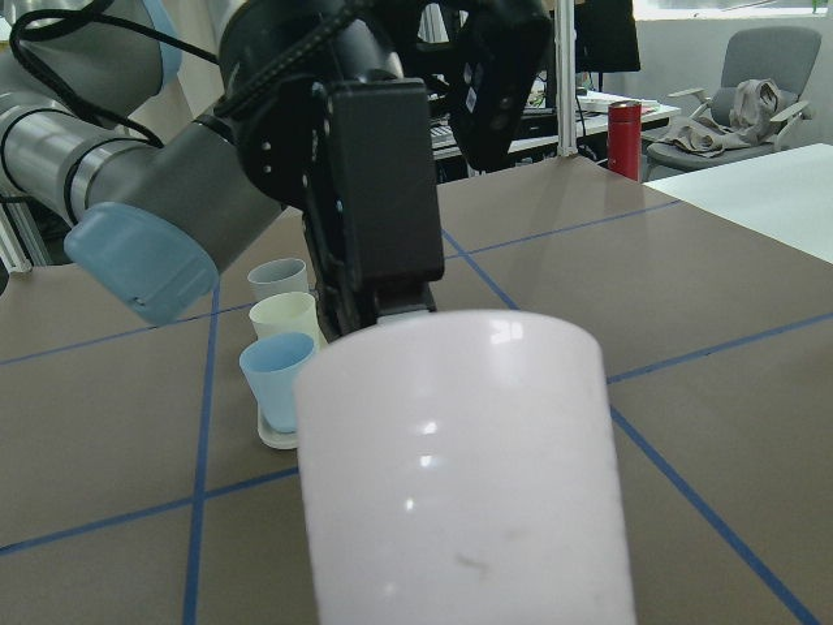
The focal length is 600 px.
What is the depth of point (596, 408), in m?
0.146
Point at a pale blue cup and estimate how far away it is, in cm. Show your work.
Position in the image: (273, 361)
Edge pixels: (262, 415), (282, 334)
Apparent span = sqrt((282 - 262)^2 + (415 - 334)^2) = 83 px
Actual span ≈ 8.6 cm
Depth = focal length * actual span / apparent span = 600 * 8.6 / 83 = 62.2 cm
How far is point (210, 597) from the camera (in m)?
0.462
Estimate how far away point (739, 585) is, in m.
0.408
